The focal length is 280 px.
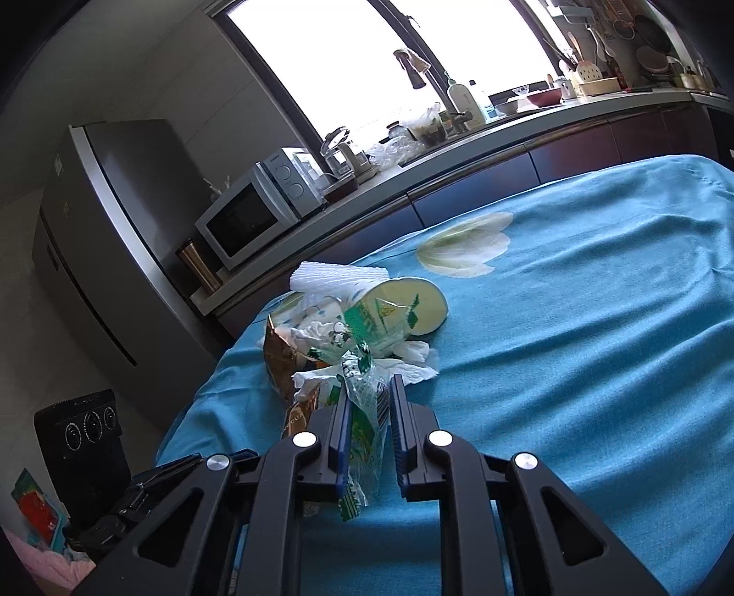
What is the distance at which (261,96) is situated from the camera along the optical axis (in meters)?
0.92

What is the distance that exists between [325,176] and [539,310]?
107.6 cm

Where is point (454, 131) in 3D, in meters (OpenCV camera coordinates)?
(0.345, -0.749, 0.916)

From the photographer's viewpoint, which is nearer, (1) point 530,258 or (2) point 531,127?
(1) point 530,258

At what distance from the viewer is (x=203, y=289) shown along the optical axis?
874 mm

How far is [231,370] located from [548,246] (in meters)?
0.48

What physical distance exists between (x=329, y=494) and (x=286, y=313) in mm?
453

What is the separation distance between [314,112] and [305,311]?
1240 millimetres

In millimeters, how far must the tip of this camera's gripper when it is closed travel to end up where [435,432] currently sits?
54

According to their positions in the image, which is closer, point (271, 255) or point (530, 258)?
point (530, 258)

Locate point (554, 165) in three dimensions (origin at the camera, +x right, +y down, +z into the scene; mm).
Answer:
(485, -397, 540)

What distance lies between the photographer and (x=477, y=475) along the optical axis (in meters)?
0.06

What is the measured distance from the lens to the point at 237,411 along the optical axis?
313 mm

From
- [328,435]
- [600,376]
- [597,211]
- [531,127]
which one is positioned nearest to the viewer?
[328,435]

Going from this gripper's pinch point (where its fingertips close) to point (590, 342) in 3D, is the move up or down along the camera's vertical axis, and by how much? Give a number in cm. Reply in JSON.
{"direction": "up", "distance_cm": 2.1}

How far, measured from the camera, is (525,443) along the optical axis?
12.3 cm

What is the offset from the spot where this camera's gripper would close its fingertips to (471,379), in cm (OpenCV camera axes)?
(6.8, 0.6, 5.0)

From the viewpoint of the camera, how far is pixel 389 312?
19.3 centimetres

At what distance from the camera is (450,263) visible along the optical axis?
317 mm

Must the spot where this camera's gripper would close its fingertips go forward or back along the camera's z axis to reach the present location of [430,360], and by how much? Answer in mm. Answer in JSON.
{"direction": "forward", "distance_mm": 87}

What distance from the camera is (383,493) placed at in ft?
0.47

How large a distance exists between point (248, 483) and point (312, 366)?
0.15 m

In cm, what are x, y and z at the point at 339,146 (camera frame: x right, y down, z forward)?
(-11.3, -65.0, 92.9)

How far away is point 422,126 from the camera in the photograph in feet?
2.98

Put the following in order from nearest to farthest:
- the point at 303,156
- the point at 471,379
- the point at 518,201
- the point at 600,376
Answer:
the point at 600,376, the point at 471,379, the point at 518,201, the point at 303,156

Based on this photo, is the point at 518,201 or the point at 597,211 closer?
the point at 597,211

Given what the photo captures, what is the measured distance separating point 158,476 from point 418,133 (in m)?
1.21
